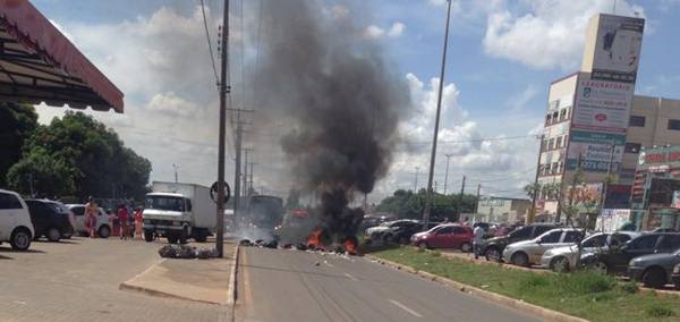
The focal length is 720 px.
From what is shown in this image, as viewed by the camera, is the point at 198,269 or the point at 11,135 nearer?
the point at 198,269

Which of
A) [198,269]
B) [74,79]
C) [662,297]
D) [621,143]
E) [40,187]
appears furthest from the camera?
[621,143]

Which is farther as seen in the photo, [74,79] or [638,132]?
[638,132]

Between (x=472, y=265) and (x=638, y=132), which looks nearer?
(x=472, y=265)

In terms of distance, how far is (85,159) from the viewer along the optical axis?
59.6 metres

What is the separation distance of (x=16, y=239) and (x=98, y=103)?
1019 centimetres

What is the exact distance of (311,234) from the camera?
4047 cm

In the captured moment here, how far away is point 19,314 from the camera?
337 inches

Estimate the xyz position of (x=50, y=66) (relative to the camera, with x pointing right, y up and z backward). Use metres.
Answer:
(-3.10, 1.01, -7.73)

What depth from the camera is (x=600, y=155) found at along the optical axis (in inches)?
2438

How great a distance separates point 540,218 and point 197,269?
160 feet

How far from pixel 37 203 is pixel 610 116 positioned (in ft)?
161

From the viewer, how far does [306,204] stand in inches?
1719

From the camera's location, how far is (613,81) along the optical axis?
60.8 metres

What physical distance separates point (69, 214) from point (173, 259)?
706 cm

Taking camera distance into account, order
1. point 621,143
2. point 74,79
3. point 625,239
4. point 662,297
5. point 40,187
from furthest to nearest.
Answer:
point 621,143 > point 40,187 > point 625,239 > point 662,297 > point 74,79

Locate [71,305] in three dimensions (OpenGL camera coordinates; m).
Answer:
(-3.63, -1.96, -9.78)

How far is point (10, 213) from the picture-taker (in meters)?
18.5

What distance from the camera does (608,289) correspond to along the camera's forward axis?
15805mm

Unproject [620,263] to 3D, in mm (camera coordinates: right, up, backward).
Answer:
(7800, -2852, -20094)

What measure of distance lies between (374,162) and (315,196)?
4206 mm

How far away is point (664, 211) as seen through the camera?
123 feet

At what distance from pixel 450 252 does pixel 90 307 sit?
94.3 ft
